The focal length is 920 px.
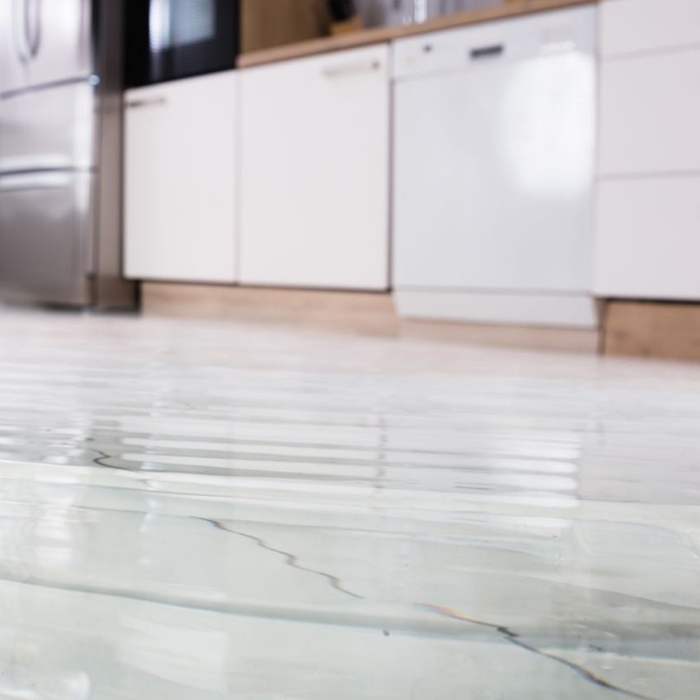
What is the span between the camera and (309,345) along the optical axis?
2.07 metres

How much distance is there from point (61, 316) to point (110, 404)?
2.27 meters

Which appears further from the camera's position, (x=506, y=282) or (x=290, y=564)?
(x=506, y=282)

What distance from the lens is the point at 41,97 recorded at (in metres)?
3.45

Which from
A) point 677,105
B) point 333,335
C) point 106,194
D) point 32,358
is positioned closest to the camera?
point 32,358

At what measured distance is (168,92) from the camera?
317 centimetres

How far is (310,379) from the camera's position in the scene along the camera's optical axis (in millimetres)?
1364

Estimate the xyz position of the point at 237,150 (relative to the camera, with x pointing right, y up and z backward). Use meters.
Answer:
(-0.36, 0.65, -2.96)

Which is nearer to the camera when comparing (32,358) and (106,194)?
(32,358)

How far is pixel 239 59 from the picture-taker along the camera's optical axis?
2.94 meters

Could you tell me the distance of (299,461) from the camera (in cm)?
72

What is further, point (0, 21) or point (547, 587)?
point (0, 21)

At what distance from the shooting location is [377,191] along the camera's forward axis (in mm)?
2522

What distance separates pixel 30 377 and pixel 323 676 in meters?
1.05

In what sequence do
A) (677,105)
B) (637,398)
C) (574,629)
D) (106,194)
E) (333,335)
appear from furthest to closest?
(106,194) → (333,335) → (677,105) → (637,398) → (574,629)

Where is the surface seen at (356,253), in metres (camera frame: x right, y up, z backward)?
(0.02, 0.28, -2.60)

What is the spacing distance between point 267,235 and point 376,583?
246 cm

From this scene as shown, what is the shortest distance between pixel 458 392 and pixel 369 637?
0.86 m

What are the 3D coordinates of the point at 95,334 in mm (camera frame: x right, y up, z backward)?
(-628, 38, -2265)

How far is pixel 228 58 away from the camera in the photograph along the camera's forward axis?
118 inches

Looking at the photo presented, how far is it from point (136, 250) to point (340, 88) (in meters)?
1.14

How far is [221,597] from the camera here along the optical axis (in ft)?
1.45

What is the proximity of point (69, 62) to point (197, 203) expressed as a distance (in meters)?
0.77
